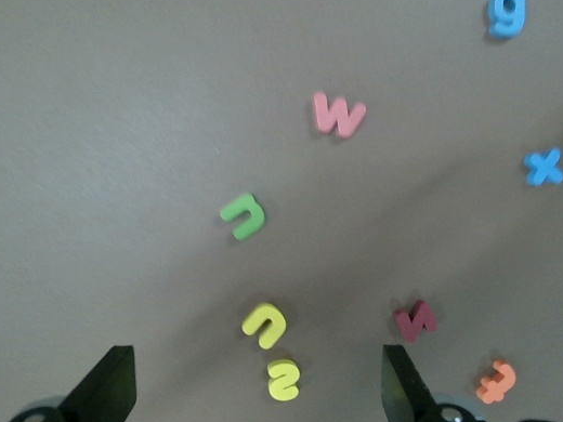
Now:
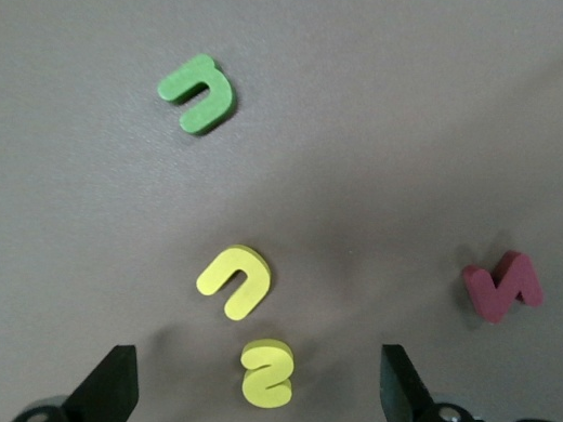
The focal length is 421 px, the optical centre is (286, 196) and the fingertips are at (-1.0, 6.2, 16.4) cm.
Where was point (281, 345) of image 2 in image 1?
[291, 362]
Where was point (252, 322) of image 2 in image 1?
[274, 350]
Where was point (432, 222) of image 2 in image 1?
[376, 285]
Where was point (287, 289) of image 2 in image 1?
[294, 328]
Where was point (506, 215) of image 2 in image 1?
[416, 280]
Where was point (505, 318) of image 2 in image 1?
[417, 339]
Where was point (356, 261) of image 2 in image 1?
[334, 309]
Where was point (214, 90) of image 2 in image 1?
[254, 214]
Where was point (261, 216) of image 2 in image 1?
[278, 285]
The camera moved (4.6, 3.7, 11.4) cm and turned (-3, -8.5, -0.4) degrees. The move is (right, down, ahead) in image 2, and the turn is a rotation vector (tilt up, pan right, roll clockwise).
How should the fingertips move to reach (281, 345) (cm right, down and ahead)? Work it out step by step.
Same point in image 1: (291, 362)
Lens distortion: small
With the camera's turn undone = (291, 362) rotated by (3, 8.5, 0.4) degrees = (352, 339)
Parallax in x = 352 − 281 = 71 px
Pixels from centre = 352 − 286 = 66 px
Depth = (focal length × move right − pixels from centre × move ahead) ÷ parallax = (421 × 4.6 − 66 × 11.4) ÷ 71 = (1936.6 − 752.4) ÷ 71 = 1184.2 ÷ 71 = 16.7 cm
Right of the camera = (x − centre x) × depth ÷ focal length = (281 − 286) × 16.7 ÷ 421 = -0.2 cm
Down from the camera = (y − centre y) × depth ÷ focal length = (345 − 196) × 16.7 ÷ 421 = 5.9 cm
From the fingertips = (right, down, depth) − fingertips = (-0.2, 5.9, 16.7) − (-1.0, 6.2, 16.4) = (0.8, -0.3, 0.3) cm
Between the fingers? yes
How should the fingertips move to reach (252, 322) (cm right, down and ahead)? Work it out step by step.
Same point in image 1: (274, 350)
Lens distortion: small
With the camera's turn undone = (274, 350) rotated by (3, 8.5, 0.4) degrees = (335, 326)
Parallax in x = 335 − 252 = 83 px
Pixels from centre = 335 − 286 = 49 px
Depth = (focal length × move right − pixels from centre × move ahead) ÷ parallax = (421 × 4.6 − 49 × 11.4) ÷ 83 = (1936.6 − 558.6) ÷ 83 = 1378 ÷ 83 = 16.6 cm
Right of the camera = (x − centre x) × depth ÷ focal length = (252 − 286) × 16.6 ÷ 421 = -1.3 cm
Down from the camera = (y − centre y) × depth ÷ focal length = (322 − 196) × 16.6 ÷ 421 = 5.0 cm
From the fingertips = (right, down, depth) − fingertips = (-1.3, 5.0, 16.6) − (-1.0, 6.2, 16.4) = (-0.3, -1.2, 0.2) cm
Between the fingers? maybe
